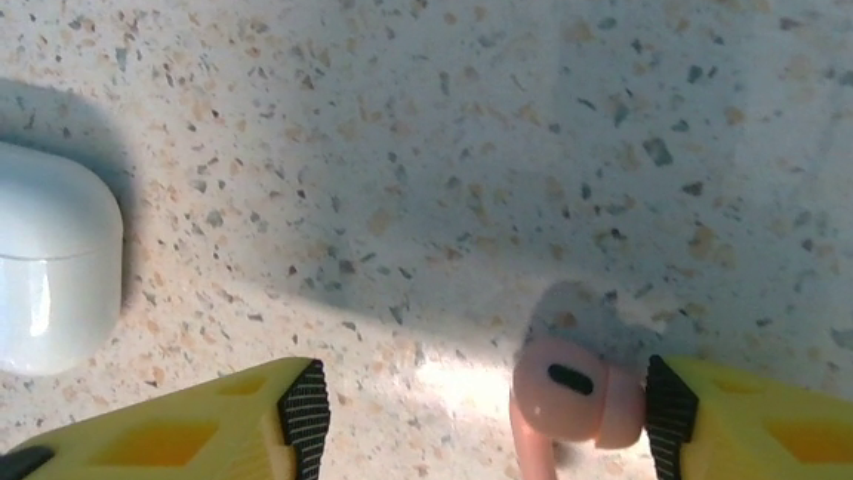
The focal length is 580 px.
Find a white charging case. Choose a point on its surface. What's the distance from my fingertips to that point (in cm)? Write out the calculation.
Where the fingertips would meet: pixel (484, 385), depth ≈ 9.3 cm
White charging case: pixel (61, 217), depth ≈ 10.4 cm
Forward = object depth - fingertip depth = 10.4 - 9.3 = 1.1 cm
Right of the fingertips ≈ -7.6 cm
Down from the fingertips ≈ -2.6 cm
Straight-line distance = √(forward² + right² + down²) = √(1.1² + (-7.6)² + (-2.6)²) = 8.1 cm
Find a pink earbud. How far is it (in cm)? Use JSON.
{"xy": [573, 397], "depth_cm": 9.1}
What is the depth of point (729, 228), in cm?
8.8
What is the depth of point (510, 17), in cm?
9.1
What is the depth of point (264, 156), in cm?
10.7
